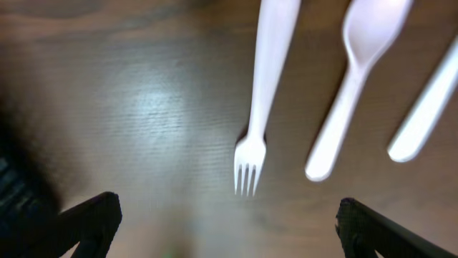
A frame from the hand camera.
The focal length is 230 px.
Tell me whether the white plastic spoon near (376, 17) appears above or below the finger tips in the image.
The white plastic spoon near (376, 17) appears above the finger tips in the image.

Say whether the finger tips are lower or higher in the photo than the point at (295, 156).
The finger tips are lower in the photo.

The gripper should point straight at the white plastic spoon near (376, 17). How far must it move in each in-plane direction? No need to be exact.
Adjust 0.08 m to the right and 0.07 m up.

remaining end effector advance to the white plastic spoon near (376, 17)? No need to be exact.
0.07 m more.

